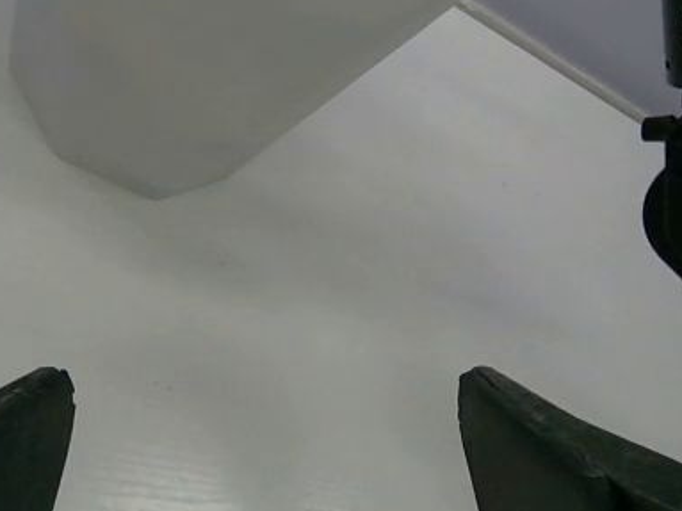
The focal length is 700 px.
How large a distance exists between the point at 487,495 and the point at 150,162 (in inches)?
11.99

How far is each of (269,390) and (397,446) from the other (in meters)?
0.10

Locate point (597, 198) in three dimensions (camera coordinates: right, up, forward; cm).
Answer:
(25.9, 5.7, 73.0)

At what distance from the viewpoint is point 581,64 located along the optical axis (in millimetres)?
828

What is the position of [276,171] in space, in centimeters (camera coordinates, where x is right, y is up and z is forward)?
(-4.6, 5.8, 49.2)

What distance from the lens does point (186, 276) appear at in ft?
1.37

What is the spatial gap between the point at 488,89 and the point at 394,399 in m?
0.35

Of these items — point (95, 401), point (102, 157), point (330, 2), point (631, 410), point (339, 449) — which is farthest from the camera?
point (631, 410)

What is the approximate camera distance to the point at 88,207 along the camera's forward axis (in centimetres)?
39.7

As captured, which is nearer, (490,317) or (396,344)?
(396,344)

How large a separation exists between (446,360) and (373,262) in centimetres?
9.0

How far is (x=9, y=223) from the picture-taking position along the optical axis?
366 mm

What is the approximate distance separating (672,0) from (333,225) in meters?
0.28

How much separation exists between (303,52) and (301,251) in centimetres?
19.6

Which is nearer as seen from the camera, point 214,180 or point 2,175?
point 2,175

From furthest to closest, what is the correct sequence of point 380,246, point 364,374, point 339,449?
point 380,246
point 364,374
point 339,449

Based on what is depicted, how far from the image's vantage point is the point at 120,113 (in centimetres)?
34.7

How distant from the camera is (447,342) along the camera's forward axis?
0.52 m

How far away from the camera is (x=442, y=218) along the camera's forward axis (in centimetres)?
57.6

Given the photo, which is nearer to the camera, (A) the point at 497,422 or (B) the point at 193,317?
(A) the point at 497,422

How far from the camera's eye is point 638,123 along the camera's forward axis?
0.85 meters

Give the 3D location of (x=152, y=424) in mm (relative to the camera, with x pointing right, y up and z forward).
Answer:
(-103, -92, 367)

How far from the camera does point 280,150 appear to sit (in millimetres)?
502
